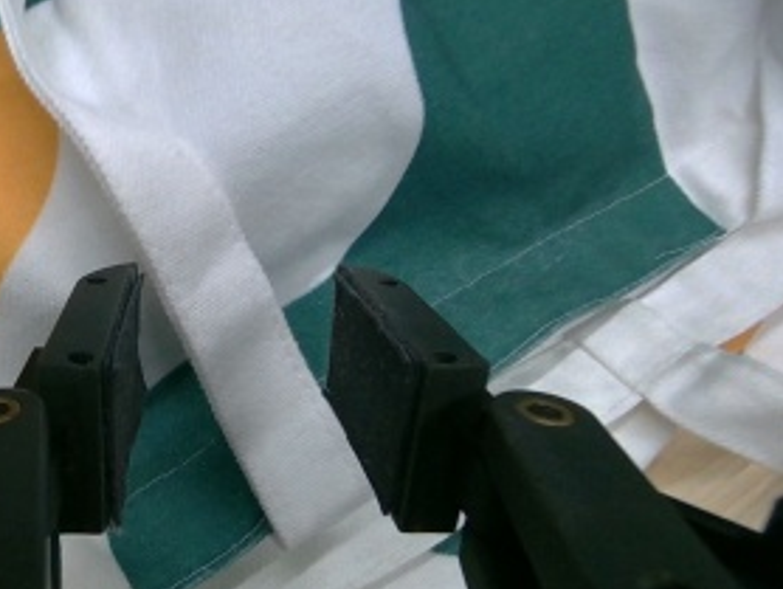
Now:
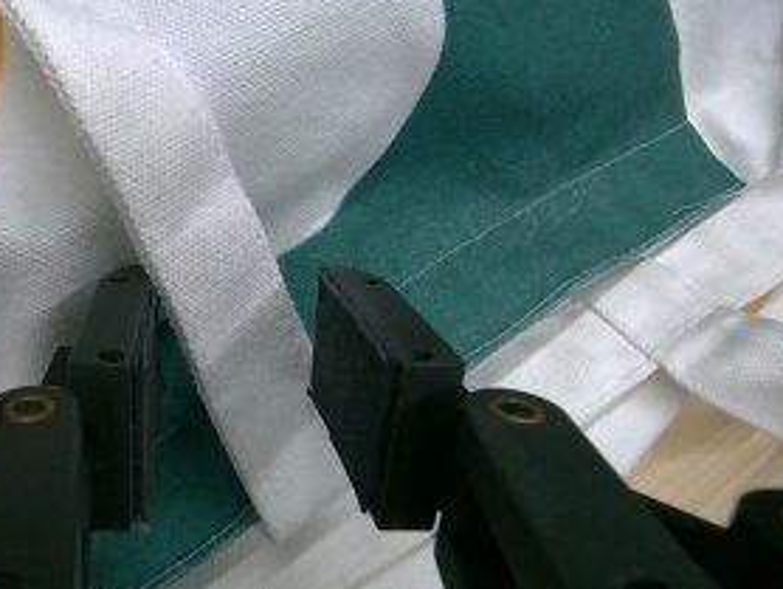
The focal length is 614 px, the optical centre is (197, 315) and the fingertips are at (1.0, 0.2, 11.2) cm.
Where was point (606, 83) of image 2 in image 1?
[580, 147]
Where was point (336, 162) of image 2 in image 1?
[336, 223]
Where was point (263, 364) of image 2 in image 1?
[272, 396]
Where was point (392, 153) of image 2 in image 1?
[387, 214]
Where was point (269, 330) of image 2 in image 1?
[276, 367]
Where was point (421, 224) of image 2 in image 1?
[417, 273]
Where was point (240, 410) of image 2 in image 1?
[252, 432]
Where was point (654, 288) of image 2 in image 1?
[639, 327]
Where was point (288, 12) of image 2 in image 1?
[289, 108]
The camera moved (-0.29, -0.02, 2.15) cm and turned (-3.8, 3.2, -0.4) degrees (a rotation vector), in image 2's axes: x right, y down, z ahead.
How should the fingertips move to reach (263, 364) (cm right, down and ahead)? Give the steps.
In image 1: (272, 396)
Lens distortion: small
With the camera's turn undone = (272, 396) rotated by (3.8, -3.2, 0.4) degrees = (237, 355)
Parallax in x = 237 - 263 = -26 px
Pixels from centre = 237 - 197 = 40 px
Depth = (focal length * move right - pixels from centre * move ahead) / parallax = (614 * (-0.29) - 40 * 2.15) / (-26) = (-178.06 - 86) / (-26) = -264.06 / (-26) = 10.2 cm
Right of the camera = (x - centre x) * depth / focal length = (263 - 197) * 10.2 / 614 = 1.1 cm
Down from the camera = (y - centre y) * depth / focal length = (364 - 315) * 10.2 / 614 = 0.8 cm
Offset = (right, down, depth) - fingertips = (1.1, 0.8, 10.2) - (1.0, 0.2, 11.2) = (0.1, 0.6, -1.0) cm
Between the fingers? yes
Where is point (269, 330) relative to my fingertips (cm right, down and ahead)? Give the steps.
In image 1: (276, 367)
Lens distortion: small
With the camera's turn undone = (276, 367) rotated by (3.8, -3.2, 0.4) degrees = (241, 326)
Parallax in x = 241 - 269 = -28 px
Pixels from centre = 241 - 197 = 44 px
Depth = (focal length * move right - pixels from centre * move ahead) / parallax = (614 * (-0.29) - 44 * 2.15) / (-28) = (-178.06 - 94.6) / (-28) = -272.66 / (-28) = 9.7 cm
Right of the camera = (x - centre x) * depth / focal length = (269 - 197) * 9.7 / 614 = 1.1 cm
Down from the camera = (y - centre y) * depth / focal length = (330 - 315) * 9.7 / 614 = 0.2 cm
Offset = (right, down, depth) - fingertips = (1.1, 0.2, 9.7) - (1.0, 0.2, 11.2) = (0.1, 0.0, -1.5) cm
Between the fingers? yes
